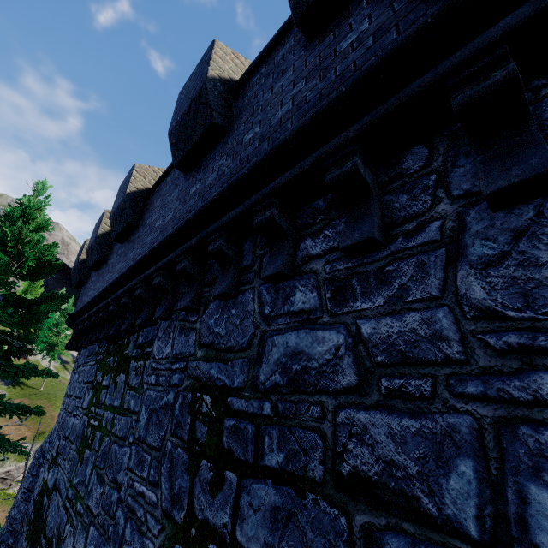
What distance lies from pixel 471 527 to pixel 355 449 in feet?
2.22

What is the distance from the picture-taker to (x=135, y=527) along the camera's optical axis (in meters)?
3.69

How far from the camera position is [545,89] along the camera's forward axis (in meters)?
1.72

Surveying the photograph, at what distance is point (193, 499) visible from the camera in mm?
3004

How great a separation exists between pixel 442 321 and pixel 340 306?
0.79 meters

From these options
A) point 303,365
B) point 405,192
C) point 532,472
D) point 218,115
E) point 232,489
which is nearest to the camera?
point 532,472

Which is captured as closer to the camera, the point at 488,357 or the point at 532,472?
the point at 532,472

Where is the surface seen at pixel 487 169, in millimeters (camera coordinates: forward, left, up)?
(1675, -1306, 641)

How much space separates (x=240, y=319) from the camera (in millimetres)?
3375

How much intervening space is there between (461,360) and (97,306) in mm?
9591

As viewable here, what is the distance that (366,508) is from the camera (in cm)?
174

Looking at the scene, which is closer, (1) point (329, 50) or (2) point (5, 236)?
(1) point (329, 50)

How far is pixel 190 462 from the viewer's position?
3238 mm

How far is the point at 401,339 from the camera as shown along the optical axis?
190 centimetres

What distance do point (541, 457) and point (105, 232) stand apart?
10737mm

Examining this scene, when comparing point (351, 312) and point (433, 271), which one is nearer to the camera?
point (433, 271)

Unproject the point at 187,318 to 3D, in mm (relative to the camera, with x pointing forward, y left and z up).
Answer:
(4469, 1417, -733)

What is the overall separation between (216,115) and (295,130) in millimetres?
2066

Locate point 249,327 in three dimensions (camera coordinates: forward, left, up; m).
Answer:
(3.19, 0.28, -0.62)

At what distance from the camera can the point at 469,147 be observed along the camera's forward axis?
1.82 metres

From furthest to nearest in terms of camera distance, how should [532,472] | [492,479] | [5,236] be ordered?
[5,236] > [492,479] > [532,472]

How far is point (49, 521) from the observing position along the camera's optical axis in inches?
262

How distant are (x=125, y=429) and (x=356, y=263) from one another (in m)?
5.16
